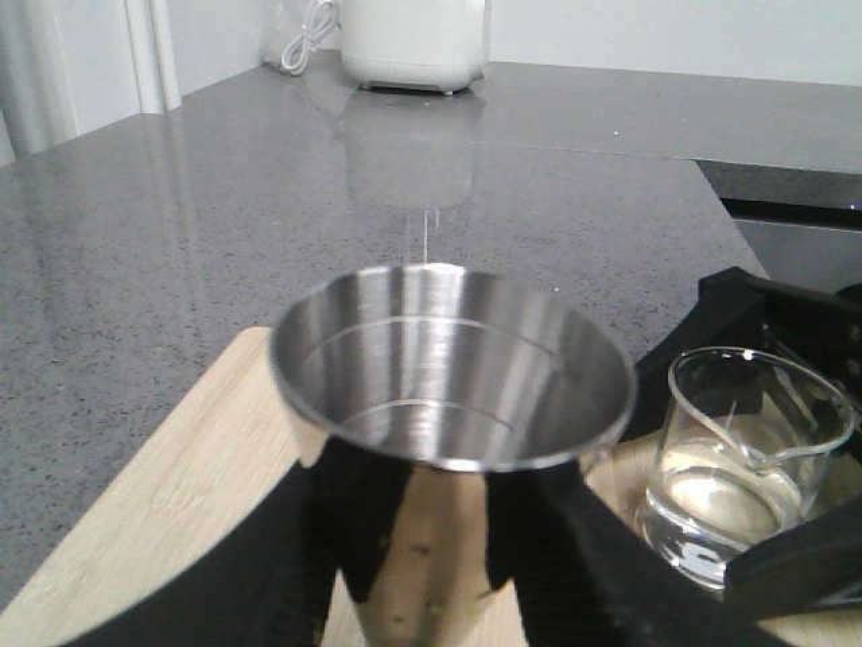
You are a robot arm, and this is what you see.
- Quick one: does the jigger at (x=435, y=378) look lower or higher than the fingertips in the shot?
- higher
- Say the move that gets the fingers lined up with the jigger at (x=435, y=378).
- 1 mm to the right; 19 mm up
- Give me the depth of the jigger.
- 114 mm
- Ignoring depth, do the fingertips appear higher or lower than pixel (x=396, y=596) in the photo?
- higher
